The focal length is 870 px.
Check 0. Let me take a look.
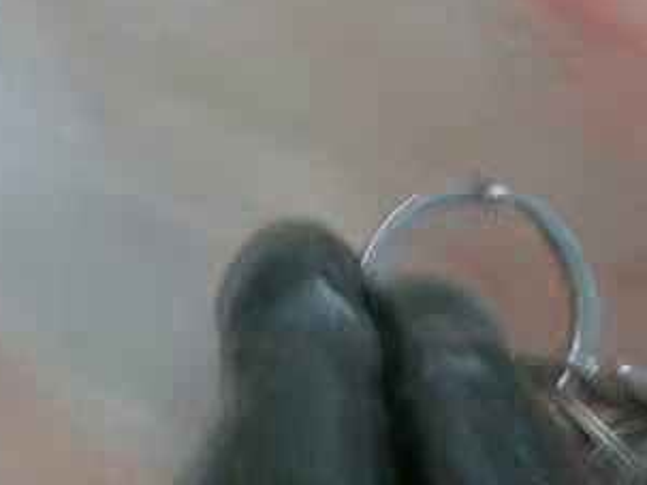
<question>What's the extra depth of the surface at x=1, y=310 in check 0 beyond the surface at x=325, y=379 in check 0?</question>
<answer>13.2 cm</answer>
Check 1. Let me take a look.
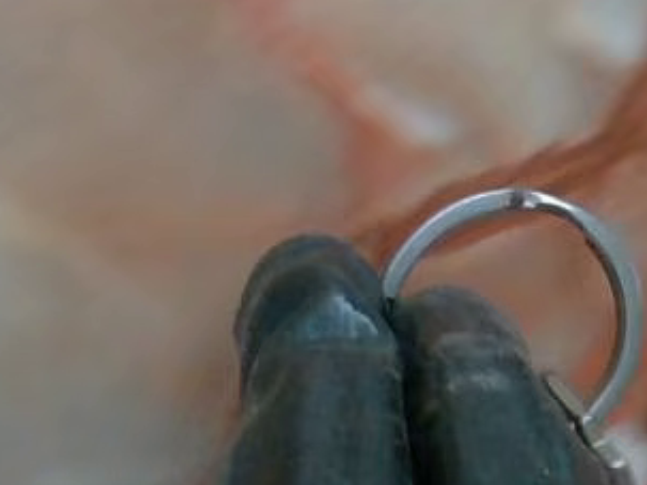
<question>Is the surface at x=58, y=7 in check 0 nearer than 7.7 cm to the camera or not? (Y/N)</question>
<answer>N</answer>
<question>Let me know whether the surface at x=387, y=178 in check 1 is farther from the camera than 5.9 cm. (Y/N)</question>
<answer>Y</answer>
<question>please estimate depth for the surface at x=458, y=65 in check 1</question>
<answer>12.4 cm</answer>
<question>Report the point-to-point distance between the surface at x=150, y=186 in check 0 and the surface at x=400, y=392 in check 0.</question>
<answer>13.2 cm</answer>
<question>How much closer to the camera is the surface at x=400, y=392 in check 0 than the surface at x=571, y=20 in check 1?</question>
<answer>6.0 cm</answer>
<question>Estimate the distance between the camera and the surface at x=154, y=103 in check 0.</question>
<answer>18.1 cm</answer>
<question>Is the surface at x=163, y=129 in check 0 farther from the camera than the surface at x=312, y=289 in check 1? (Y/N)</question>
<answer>Y</answer>
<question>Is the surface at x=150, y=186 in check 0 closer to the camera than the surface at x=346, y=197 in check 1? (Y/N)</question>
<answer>N</answer>
